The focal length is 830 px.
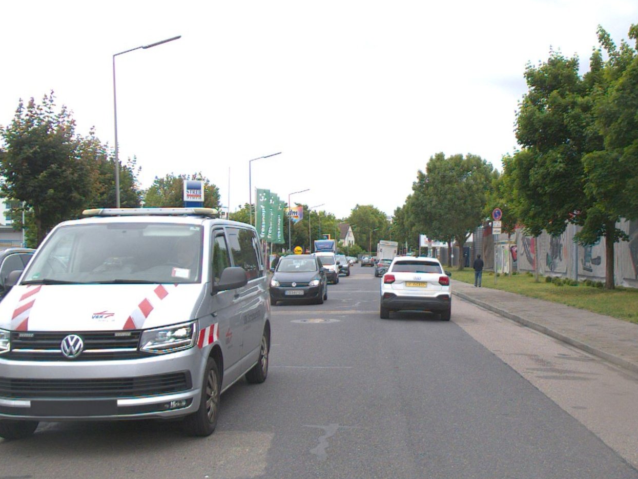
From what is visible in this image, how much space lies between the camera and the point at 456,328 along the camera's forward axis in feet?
59.1

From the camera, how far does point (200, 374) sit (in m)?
7.17

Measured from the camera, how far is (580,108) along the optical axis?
29.2 meters

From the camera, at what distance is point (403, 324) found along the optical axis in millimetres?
18813

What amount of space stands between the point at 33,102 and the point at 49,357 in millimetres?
21808

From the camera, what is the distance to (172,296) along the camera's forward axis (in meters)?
7.30

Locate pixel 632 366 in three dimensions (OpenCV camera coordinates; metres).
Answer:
(4.78, 1.85, 12.32)

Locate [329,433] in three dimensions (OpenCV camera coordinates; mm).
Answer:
(94, 1633, 7299)

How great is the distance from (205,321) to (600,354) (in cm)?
907

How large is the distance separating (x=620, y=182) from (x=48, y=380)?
1933 centimetres

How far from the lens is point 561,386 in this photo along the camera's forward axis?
10.1m

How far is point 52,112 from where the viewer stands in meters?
27.5

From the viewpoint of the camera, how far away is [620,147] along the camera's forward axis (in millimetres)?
22575

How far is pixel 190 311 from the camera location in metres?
7.38

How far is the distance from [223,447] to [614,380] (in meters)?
6.17

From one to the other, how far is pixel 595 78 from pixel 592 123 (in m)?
2.25

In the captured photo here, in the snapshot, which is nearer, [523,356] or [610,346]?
[523,356]

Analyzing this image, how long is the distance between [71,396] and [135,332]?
685 mm

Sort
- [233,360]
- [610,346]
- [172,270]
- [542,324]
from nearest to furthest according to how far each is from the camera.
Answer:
1. [233,360]
2. [172,270]
3. [610,346]
4. [542,324]

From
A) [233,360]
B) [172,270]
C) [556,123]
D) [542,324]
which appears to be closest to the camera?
[233,360]

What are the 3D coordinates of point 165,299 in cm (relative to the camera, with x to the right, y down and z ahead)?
(-131, 50, 724)

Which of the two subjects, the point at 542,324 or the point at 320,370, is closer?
the point at 320,370

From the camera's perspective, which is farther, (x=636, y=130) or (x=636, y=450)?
(x=636, y=130)
